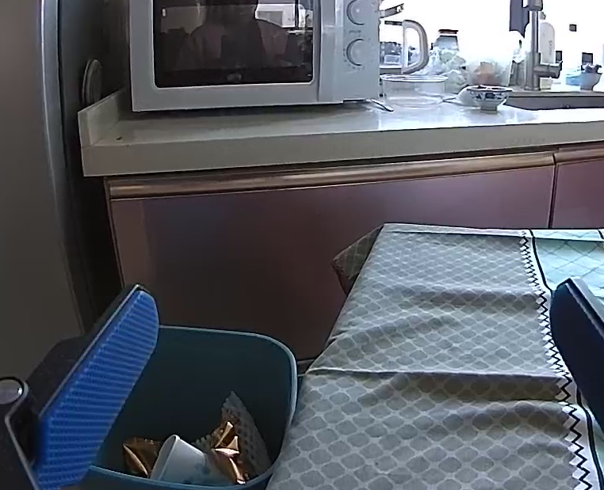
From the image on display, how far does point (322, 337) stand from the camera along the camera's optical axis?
78.3cm

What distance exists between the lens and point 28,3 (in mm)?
449

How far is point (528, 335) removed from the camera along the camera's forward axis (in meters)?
0.343

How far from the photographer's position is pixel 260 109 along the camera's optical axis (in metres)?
0.852

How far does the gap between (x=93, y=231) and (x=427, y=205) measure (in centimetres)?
51.0

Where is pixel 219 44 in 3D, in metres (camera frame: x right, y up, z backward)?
(-0.149, 0.338, -0.777)

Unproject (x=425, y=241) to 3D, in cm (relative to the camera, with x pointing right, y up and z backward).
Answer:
(13.1, 0.2, -51.0)

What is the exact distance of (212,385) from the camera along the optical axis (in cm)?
45.0

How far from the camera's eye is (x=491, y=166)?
0.730 m

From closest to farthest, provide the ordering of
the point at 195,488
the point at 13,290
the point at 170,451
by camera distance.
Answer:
1. the point at 195,488
2. the point at 170,451
3. the point at 13,290

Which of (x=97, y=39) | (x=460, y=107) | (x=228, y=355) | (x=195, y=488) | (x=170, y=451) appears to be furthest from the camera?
(x=460, y=107)

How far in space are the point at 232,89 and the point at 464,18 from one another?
2.916 feet

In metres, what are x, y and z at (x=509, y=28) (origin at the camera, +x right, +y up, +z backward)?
(0.658, 0.675, -1.331)

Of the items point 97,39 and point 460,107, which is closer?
point 97,39

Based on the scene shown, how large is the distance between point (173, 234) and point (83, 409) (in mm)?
608

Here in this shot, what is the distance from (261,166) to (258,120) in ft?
0.444

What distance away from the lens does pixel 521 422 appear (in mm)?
260

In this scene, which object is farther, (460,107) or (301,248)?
(460,107)

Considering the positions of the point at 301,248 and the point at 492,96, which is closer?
the point at 301,248

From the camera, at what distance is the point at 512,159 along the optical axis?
2.427ft

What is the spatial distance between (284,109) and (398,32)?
0.472m

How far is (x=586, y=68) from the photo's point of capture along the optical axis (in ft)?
4.140

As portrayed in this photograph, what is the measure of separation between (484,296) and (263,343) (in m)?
0.199
